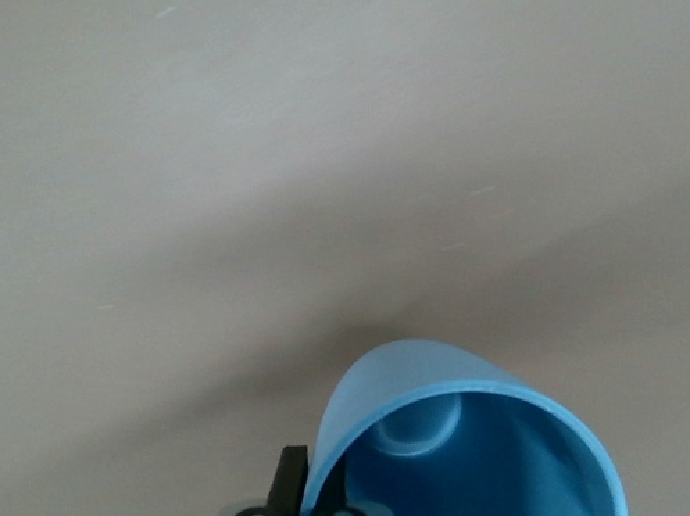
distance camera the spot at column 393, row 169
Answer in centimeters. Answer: 25.1 cm
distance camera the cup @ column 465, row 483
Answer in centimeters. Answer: 21.3 cm
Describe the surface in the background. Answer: A plain, smooth greyish-beige surface
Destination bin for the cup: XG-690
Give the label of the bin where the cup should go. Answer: XG-690
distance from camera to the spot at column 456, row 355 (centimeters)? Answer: 20.4 cm
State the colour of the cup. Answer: The cup is light blue.
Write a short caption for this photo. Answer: A cup lies tipped towards the camera beside black gripper fingers on a plain surface.
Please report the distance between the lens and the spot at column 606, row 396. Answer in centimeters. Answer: 28.2 cm
